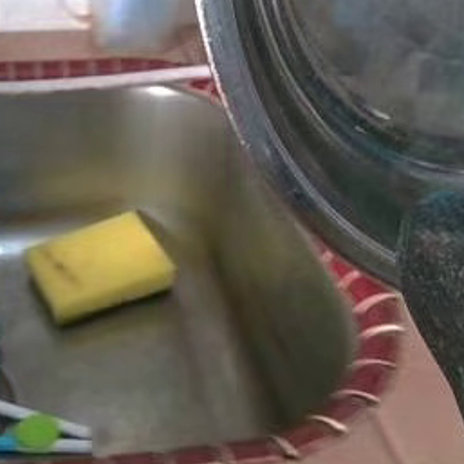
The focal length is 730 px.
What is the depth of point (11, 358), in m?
0.50
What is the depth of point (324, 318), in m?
0.35
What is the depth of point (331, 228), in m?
0.13
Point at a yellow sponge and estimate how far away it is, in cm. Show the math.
Pixel: (111, 262)
Edge pixels: (40, 288), (159, 247)
Size in the image = sqrt((159 - 40)**2 + (288 - 247)**2) = 126 px
True size ~ 9.4 cm
Distance from the camera = focal length * true size / size in the image = 730 * 9.4 / 126 = 54.5 cm
